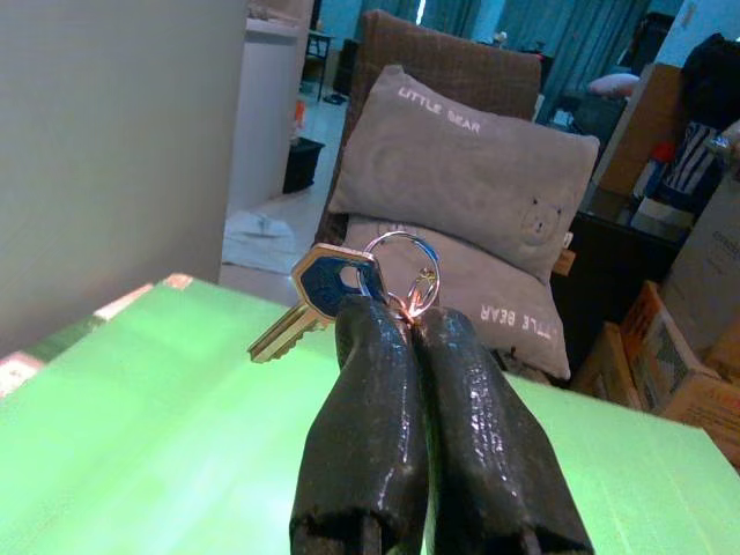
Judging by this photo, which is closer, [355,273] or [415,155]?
[355,273]

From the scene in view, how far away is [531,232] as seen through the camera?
824 millimetres

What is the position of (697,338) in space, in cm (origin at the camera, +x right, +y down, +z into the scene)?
(61.7, 11.1, 89.6)

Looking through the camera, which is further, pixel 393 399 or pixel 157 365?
pixel 157 365

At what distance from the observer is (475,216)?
813mm

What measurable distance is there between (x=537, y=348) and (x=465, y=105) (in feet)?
1.454

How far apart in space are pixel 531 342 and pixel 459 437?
765 mm

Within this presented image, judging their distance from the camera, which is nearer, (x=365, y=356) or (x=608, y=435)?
(x=365, y=356)

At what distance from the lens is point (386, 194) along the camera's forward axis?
81.1 cm

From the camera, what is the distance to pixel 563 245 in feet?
2.816

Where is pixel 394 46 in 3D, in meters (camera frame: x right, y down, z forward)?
(0.038, -0.424, 0.854)

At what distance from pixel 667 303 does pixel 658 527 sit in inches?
31.65

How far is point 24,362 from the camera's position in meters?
0.357

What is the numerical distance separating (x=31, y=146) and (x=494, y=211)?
0.656 m

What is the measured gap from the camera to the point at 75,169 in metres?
0.387

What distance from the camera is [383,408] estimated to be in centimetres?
6.5

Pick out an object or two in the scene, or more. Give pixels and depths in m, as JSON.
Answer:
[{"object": "keys", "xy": [342, 288], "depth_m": 0.111}]

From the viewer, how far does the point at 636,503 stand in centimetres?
40.1
